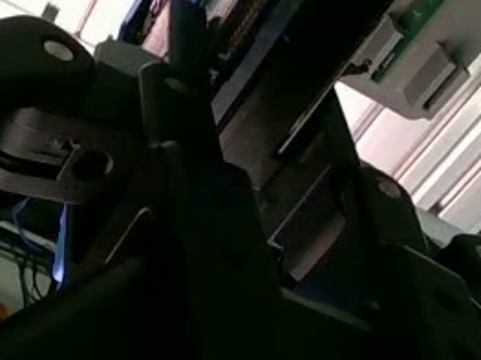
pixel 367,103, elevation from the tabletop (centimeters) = 0.0
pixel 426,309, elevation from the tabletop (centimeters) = 32.4
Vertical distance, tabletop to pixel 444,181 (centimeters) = 0.0
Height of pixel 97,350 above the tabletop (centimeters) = 34.0
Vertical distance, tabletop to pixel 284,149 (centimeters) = 26.9
